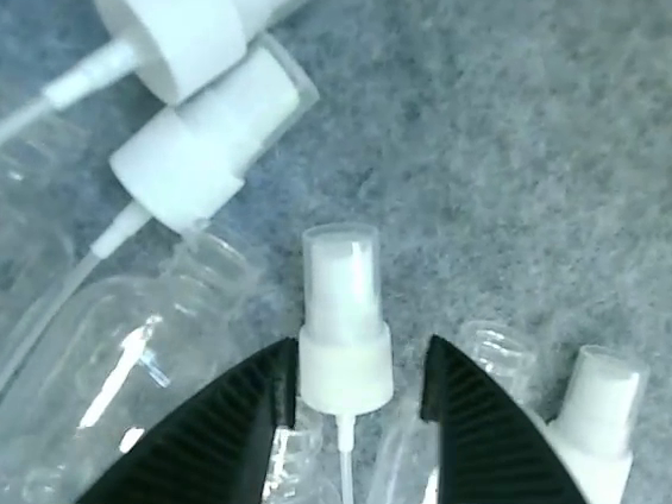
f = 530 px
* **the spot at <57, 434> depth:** 13.8 cm.
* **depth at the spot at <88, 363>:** 13.4 cm.
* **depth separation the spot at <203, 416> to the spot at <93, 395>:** 4.1 cm.
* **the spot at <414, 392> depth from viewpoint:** 14.6 cm.
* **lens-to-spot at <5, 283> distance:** 12.7 cm.
